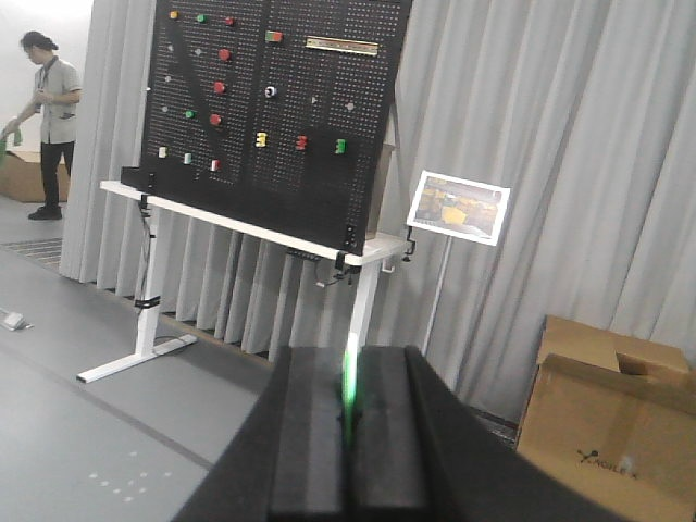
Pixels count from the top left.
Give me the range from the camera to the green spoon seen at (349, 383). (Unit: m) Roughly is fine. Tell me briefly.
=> Looking through the camera, the green spoon seen at (349, 383) is about 0.1 m away.
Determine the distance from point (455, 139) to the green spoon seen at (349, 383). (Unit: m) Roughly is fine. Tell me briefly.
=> Between point (455, 139) and the green spoon seen at (349, 383), the distance is 2.2 m.
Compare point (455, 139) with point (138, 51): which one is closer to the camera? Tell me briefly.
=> Of point (455, 139) and point (138, 51), the camera is closer to point (455, 139).
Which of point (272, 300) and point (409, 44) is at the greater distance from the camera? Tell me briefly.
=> Of the two, point (272, 300) and point (409, 44), the farther is point (272, 300).
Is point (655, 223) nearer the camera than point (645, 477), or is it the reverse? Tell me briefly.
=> Out of point (655, 223) and point (645, 477), closest to the camera is point (645, 477).
